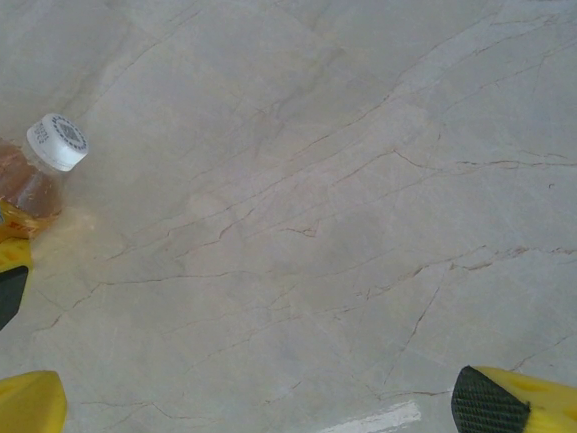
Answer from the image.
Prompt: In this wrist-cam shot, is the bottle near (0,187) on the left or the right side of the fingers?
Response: left

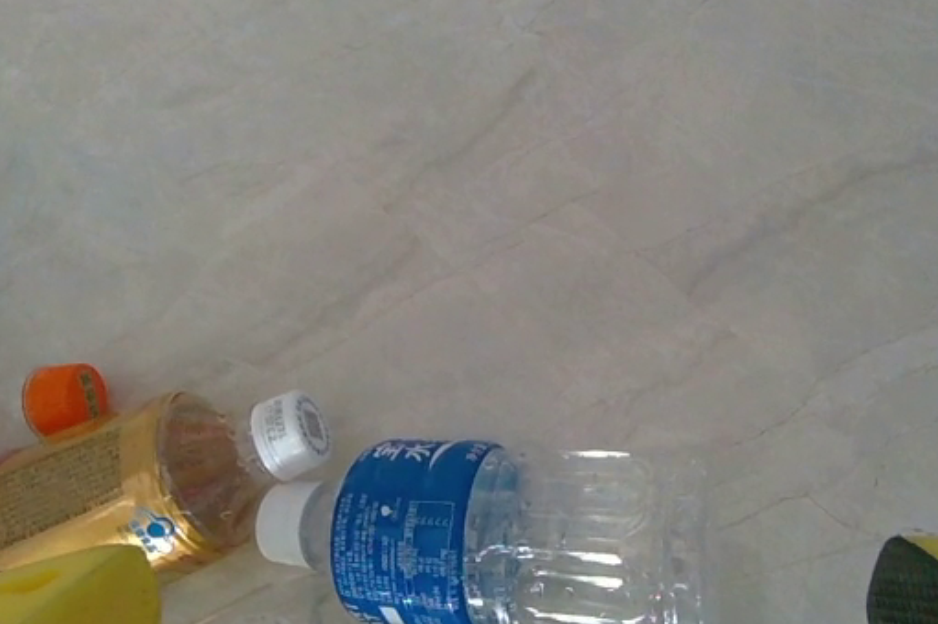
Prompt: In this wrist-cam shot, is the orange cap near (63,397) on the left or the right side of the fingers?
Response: left

